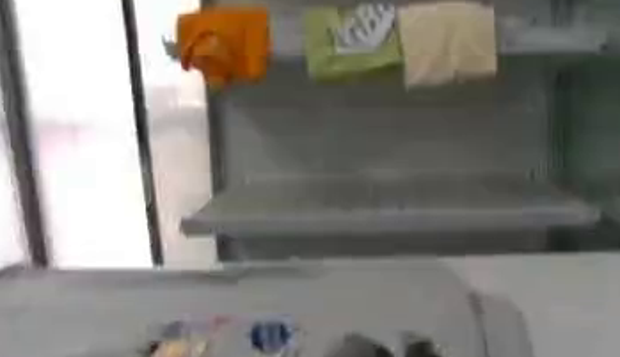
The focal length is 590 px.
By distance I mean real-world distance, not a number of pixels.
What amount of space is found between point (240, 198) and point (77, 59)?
31.69 inches

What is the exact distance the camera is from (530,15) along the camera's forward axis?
1529 mm

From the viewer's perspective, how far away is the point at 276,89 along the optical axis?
161.0 cm

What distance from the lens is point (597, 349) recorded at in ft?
1.421

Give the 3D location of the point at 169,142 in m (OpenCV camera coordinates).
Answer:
(-0.419, -0.103, 1.882)

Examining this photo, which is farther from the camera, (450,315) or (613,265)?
(613,265)

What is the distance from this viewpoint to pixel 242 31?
122.8 cm

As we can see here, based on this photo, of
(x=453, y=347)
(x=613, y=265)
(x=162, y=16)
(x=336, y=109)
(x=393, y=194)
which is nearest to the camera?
(x=453, y=347)

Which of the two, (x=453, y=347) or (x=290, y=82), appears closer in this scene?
(x=453, y=347)

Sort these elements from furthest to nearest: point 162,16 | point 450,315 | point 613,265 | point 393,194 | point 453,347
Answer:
1. point 162,16
2. point 393,194
3. point 613,265
4. point 450,315
5. point 453,347

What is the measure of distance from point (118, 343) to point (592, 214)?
3.365ft

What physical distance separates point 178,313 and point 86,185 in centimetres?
153.0

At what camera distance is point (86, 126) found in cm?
196.0

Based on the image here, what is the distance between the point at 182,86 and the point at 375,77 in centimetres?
83.1

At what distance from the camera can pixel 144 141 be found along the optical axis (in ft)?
3.860

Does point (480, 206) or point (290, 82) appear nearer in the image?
point (480, 206)

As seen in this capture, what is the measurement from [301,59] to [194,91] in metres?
0.681

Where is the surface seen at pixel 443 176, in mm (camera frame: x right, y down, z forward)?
(363, -5, 1579)

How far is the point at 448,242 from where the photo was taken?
1.561 meters

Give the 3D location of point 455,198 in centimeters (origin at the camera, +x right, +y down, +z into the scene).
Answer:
(34.1, 4.5, 135.0)

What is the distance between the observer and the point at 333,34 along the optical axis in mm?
1208

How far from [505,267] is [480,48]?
2.107 feet

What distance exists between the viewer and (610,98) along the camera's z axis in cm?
116.6
